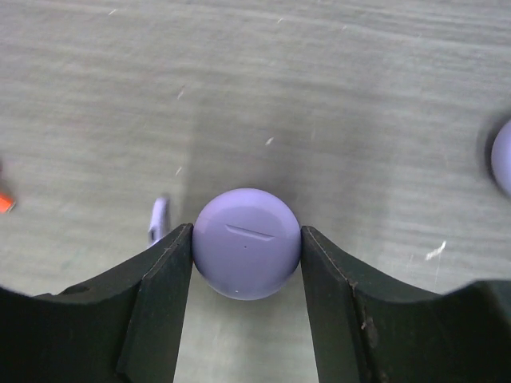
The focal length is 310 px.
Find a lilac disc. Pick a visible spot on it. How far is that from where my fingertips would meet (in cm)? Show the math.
Where the fingertips would meet: pixel (246, 232), depth ≈ 14.9 cm
Lilac disc: pixel (245, 239), depth ≈ 12.9 cm
Ahead = object depth - fingertip depth = 12.9 - 14.9 = -2.0 cm
Right of the fingertips ≈ 0.0 cm
Down from the fingertips ≈ 0.1 cm
Straight-line distance = √(ahead² + right² + down²) = √((-2.0)² + 0.0² + 0.1²) = 2.0 cm
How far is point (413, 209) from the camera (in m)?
0.159
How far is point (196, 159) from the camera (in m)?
0.165
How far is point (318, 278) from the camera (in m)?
0.109
